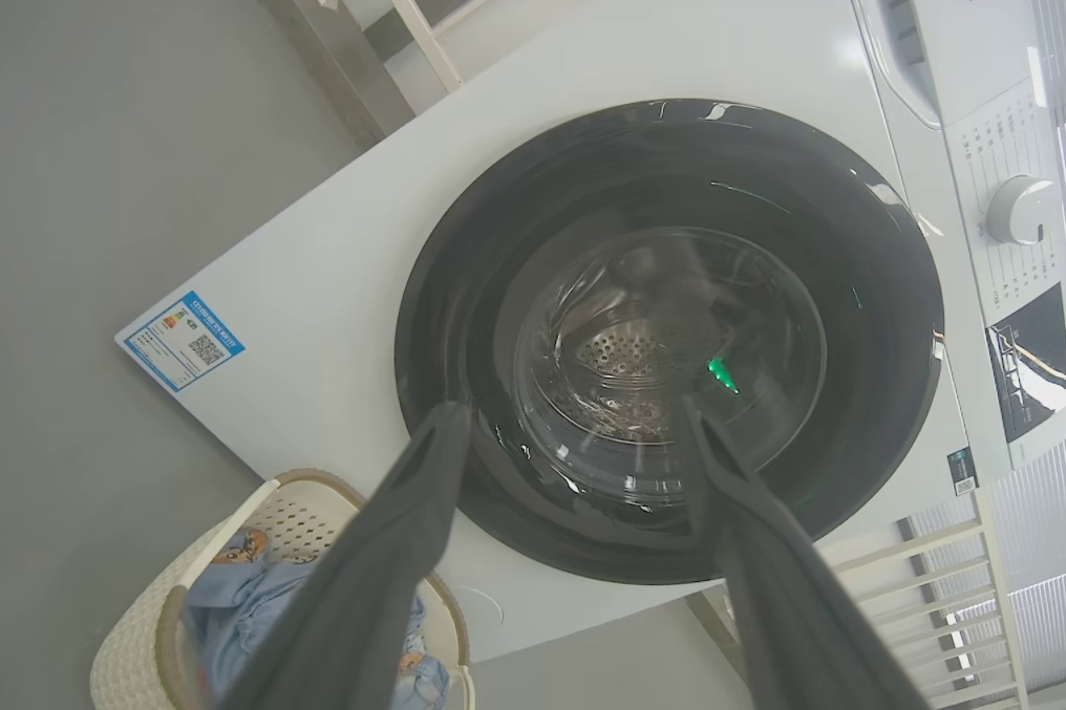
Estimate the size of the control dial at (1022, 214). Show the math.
Physical span ≈ 5.2 cm
Edge pixels: (1020, 244), (1027, 175)
Span in pixels = √((1027 - 1020)² + (244 - 175)²) = 69 px
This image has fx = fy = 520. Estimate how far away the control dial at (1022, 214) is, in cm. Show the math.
Depth = focal length · physical span / span in pixels = 520 · 5.2 / 69 = 39.2 cm
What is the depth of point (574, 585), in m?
0.600
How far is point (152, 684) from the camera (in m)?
0.318
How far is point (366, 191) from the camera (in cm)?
39.3
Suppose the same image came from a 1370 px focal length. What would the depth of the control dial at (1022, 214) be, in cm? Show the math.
Depth = focal length · physical span / span in pixels = 1370 · 5.2 / 69 = 103.2 cm
